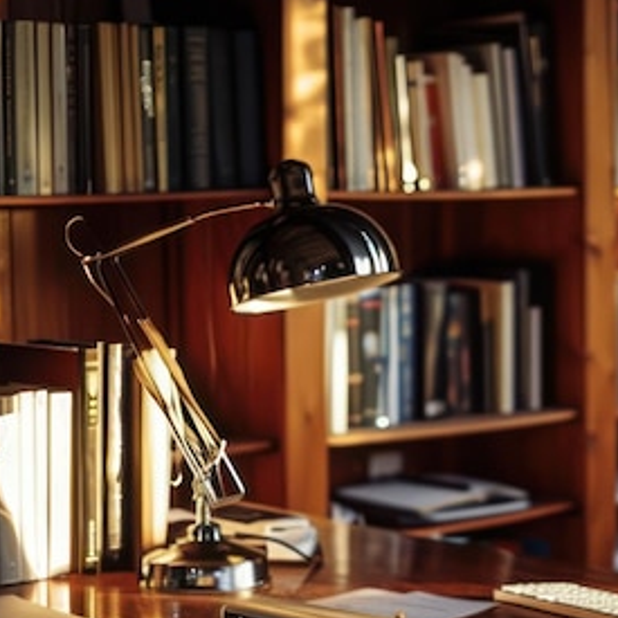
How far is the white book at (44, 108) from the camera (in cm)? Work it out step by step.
Edges: (43, 22), (44, 195)
Real size ≈ 27.4 cm
Size in the image = √((44 − 43)² + (195 − 22)²) = 173 px
Focal length ≈ 2060 px
Depth = focal length × real size ÷ size in the image = 2060 × 27.4 ÷ 173 = 326.3 cm
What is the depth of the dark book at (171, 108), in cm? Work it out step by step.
Edges: (166, 26), (171, 190)
Real size ≈ 27.2 cm
Size in the image = √((171 − 166)² + (190 − 26)²) = 164 px
Depth = focal length × real size ÷ size in the image = 2060 × 27.2 ÷ 164 = 341.7 cm
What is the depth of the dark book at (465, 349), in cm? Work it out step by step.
Edges: (463, 286), (463, 415)
Real size ≈ 24.9 cm
Size in the image = 415 − 286 = 129 px
Depth = focal length × real size ÷ size in the image = 2060 × 24.9 ÷ 129 = 397.6 cm
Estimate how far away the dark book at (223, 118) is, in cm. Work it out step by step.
Edges: (219, 27), (225, 188)
Real size ≈ 27.0 cm
Size in the image = √((225 − 219)² + (188 − 27)²) = 161 px
Depth = focal length × real size ÷ size in the image = 2060 × 27.0 ÷ 161 = 345.5 cm
